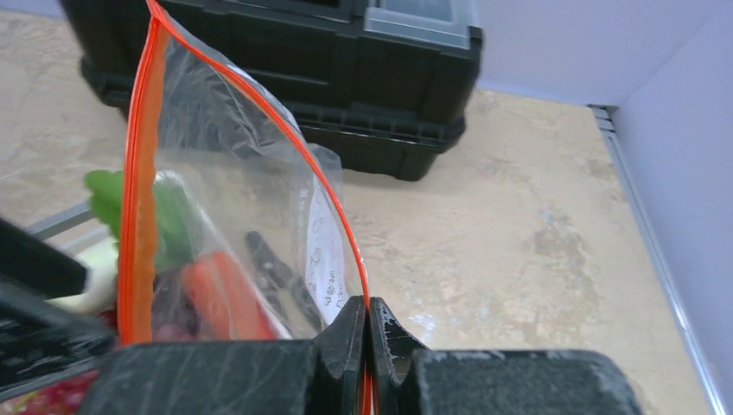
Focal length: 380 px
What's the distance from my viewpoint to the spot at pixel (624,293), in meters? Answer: It's roughly 0.502 m from the lens.
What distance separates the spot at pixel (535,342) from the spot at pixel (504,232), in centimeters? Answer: Somewhere around 14.8 cm.
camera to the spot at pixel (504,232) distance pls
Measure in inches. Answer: 20.4 in.
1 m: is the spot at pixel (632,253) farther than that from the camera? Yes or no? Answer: No
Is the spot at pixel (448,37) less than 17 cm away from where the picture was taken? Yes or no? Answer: No
